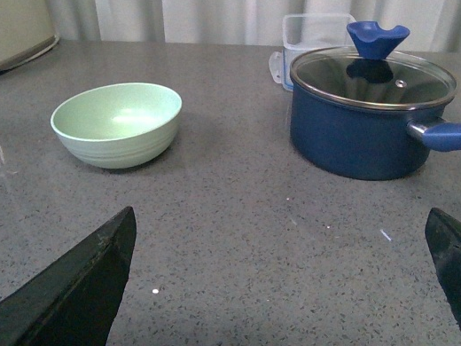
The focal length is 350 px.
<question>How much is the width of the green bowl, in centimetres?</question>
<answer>about 13 cm</answer>
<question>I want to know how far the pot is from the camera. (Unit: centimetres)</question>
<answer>about 33 cm</answer>
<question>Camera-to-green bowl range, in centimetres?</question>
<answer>about 44 cm</answer>
